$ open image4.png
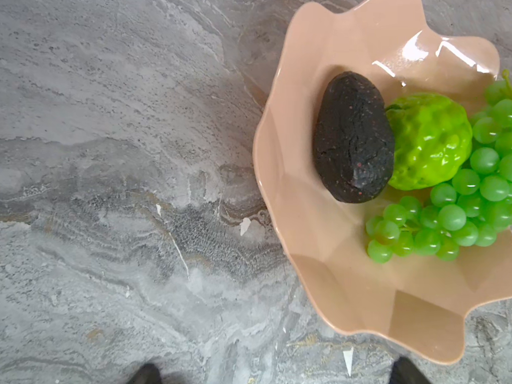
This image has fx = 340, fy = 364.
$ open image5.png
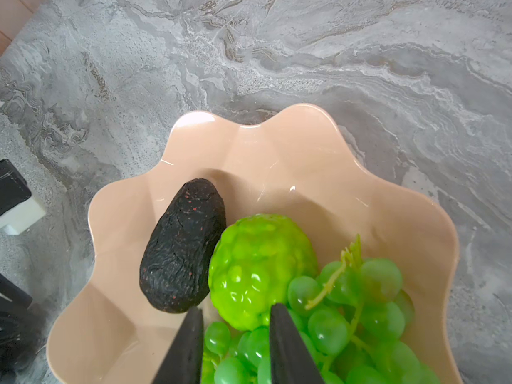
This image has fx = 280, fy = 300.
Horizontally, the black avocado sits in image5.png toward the left.
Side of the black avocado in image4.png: right.
